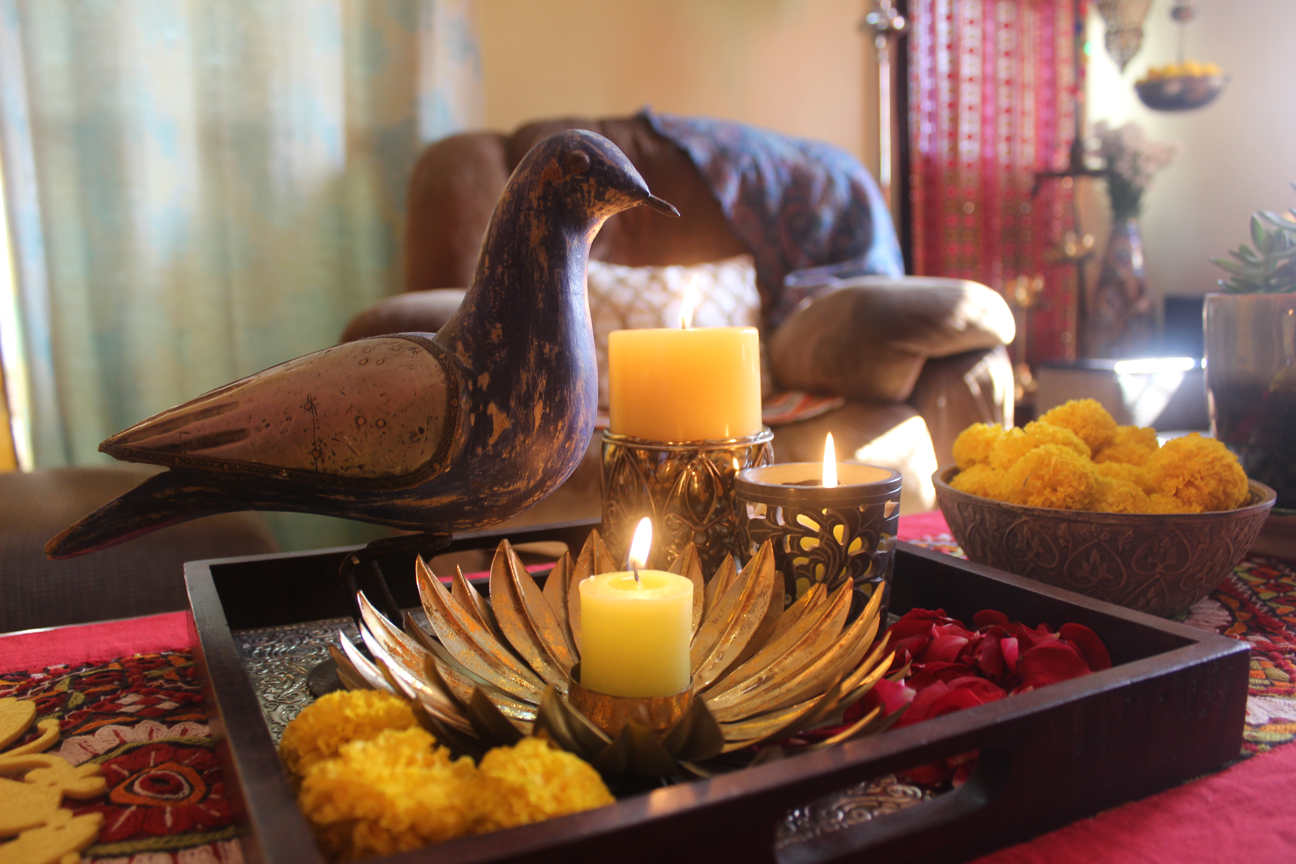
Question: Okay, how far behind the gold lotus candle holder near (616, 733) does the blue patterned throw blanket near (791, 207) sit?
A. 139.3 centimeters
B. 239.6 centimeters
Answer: A.

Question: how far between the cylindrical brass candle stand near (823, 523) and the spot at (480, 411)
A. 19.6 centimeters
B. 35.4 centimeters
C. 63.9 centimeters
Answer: A.

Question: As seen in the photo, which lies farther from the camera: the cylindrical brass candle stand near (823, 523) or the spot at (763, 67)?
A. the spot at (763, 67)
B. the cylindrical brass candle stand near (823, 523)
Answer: A.

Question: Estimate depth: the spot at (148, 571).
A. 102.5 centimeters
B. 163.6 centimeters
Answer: A.

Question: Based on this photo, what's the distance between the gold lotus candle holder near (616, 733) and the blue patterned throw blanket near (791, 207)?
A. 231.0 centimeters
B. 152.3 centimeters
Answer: B.

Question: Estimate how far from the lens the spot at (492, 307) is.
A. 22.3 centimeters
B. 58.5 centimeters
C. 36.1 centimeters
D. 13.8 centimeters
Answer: B.

